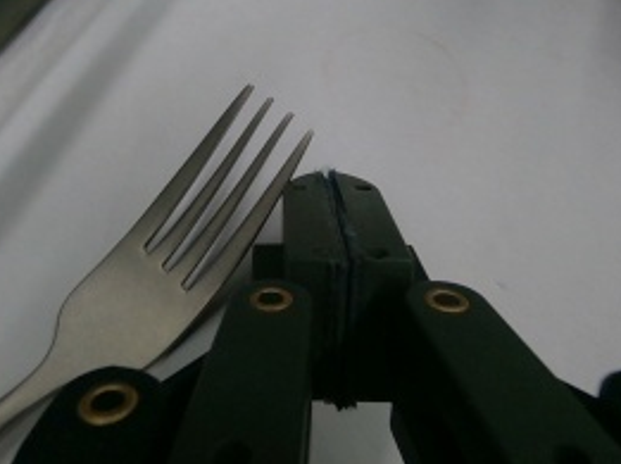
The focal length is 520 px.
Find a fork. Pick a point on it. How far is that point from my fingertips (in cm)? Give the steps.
Where the fingertips would meet: at (325, 217), depth ~ 11.4 cm
Fork: at (132, 308), depth ~ 10.5 cm
Forward = object depth - fingertip depth = 10.5 - 11.4 = -0.9 cm
Right of the fingertips ~ -4.0 cm
Down from the fingertips ~ 1.8 cm
Straight-line distance = sqrt(forward**2 + right**2 + down**2) = sqrt((-0.9)**2 + (-4.0)**2 + 1.8**2) = 4.5 cm
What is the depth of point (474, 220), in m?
0.121
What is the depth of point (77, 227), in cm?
11.3
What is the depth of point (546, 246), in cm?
11.9
